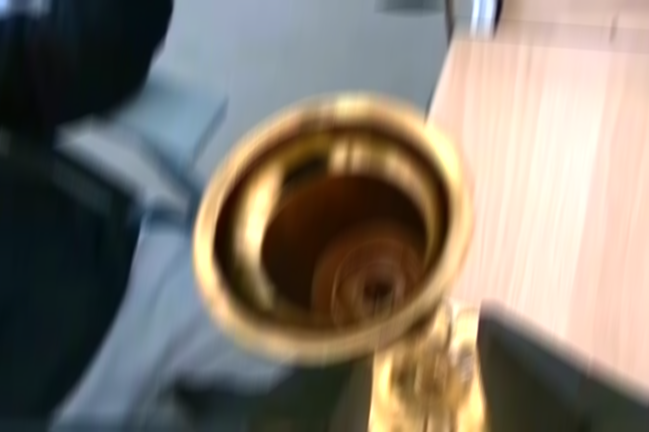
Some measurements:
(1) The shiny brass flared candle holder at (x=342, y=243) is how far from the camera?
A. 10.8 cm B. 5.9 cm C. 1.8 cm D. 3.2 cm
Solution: A. 10.8 cm
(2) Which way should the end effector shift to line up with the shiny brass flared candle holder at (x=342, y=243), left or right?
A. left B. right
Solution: A. left
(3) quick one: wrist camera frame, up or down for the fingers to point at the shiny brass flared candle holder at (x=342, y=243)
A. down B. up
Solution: B. up
